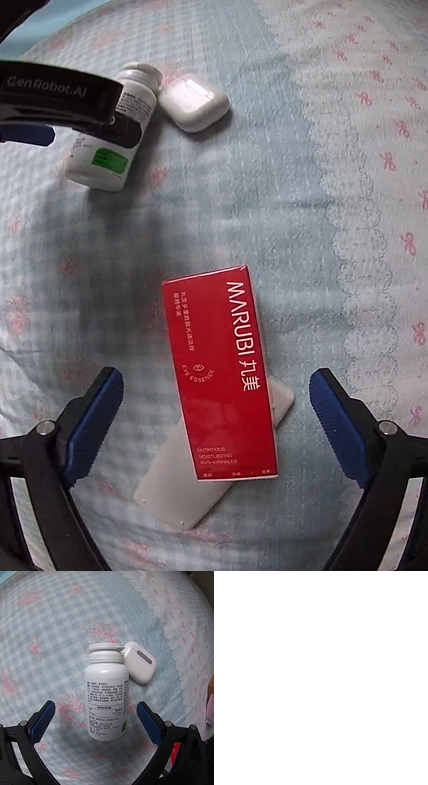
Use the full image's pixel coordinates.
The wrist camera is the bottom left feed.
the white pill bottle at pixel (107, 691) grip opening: 4.4 cm
